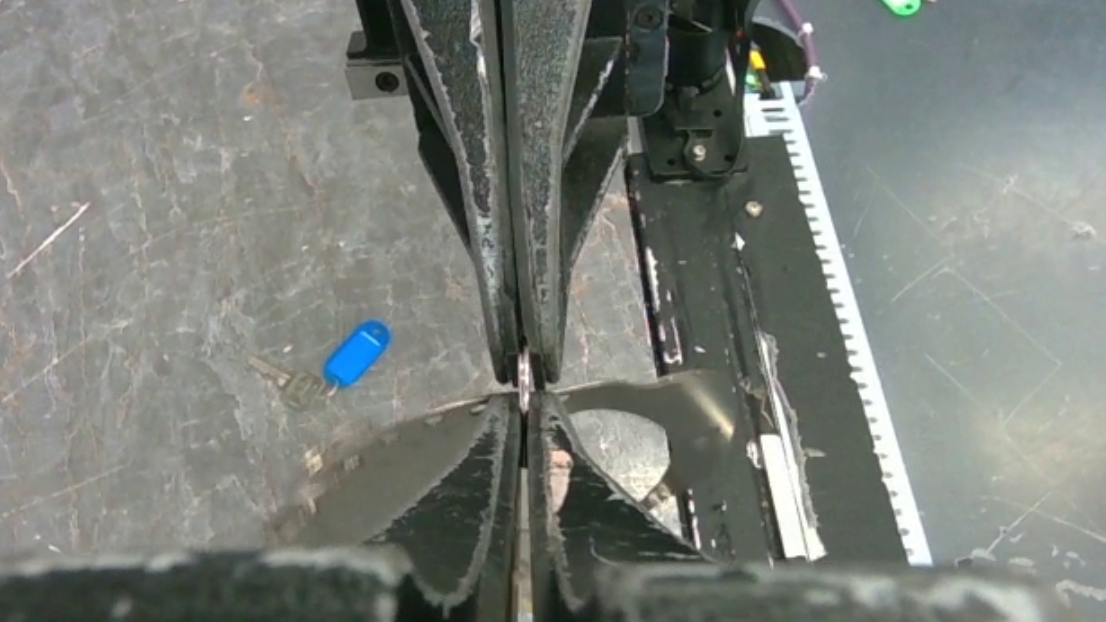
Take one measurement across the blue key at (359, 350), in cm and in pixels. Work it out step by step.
Actual span: about 4.8 cm
Opposite edges: (328, 382), (384, 326)
Span in the image = sqrt((384 - 328)^2 + (382 - 326)^2) = 79 px
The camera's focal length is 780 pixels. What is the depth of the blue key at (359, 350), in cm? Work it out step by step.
Depth = focal length * actual span / span in the image = 780 * 4.8 / 79 = 47.4 cm
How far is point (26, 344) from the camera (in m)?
0.48
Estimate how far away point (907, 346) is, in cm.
47.9
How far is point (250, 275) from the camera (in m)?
0.50
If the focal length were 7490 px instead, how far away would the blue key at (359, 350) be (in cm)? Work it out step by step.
Depth = focal length * actual span / span in the image = 7490 * 4.8 / 79 = 455.1 cm
